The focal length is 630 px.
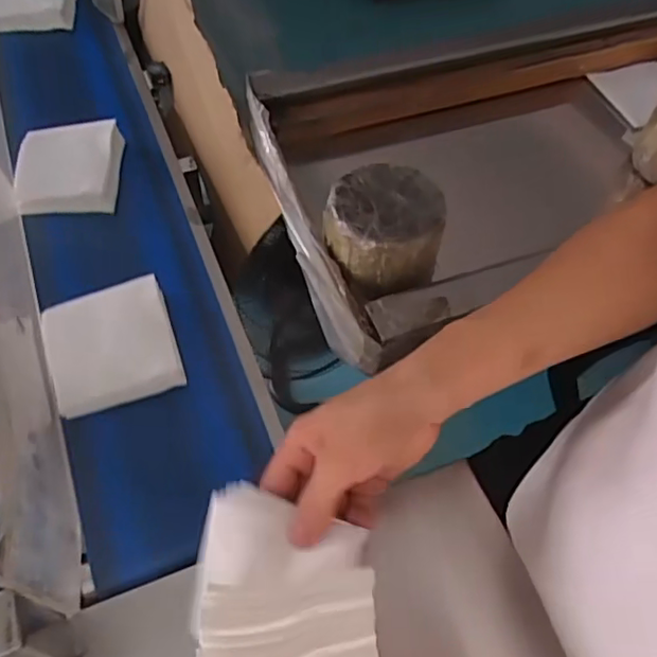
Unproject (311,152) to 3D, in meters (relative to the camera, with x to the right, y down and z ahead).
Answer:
(-0.017, -0.174, 0.624)

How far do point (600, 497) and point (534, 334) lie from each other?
111 mm

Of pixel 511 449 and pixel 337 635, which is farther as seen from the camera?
pixel 511 449

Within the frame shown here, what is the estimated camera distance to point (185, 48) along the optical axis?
0.67 m

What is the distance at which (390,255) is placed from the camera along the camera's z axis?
1.509ft

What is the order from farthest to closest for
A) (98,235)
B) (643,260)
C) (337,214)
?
(98,235), (337,214), (643,260)

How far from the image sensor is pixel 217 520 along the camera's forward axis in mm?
396

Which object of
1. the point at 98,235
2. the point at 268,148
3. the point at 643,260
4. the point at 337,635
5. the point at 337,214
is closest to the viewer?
the point at 337,635

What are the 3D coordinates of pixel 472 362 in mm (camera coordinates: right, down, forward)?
(88, 21, 388)

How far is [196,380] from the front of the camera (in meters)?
0.51

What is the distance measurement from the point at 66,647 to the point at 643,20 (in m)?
0.78

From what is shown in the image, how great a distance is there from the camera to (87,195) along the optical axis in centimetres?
58.6

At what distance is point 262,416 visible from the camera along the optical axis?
50.6cm

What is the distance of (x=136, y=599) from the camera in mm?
425

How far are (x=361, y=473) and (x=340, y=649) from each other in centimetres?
9.6

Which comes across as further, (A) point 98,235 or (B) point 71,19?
(B) point 71,19

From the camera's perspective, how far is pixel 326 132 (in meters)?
0.62

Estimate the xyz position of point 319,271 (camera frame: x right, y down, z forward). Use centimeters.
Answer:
(-0.7, -4.3, 48.4)

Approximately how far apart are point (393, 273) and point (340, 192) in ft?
0.24

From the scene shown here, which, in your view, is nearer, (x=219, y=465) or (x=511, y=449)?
(x=219, y=465)

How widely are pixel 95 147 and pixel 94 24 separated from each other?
28.6 cm

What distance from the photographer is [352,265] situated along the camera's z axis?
0.47 meters

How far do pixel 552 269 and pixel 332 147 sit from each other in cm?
30.2
